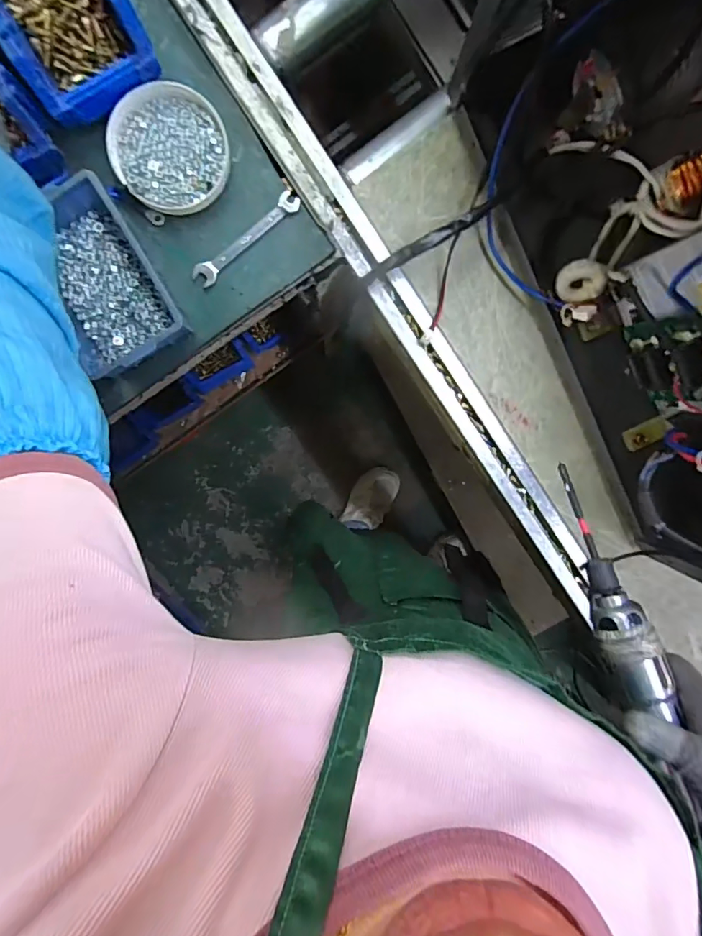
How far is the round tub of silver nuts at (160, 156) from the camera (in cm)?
43.8
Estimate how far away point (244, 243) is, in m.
0.46
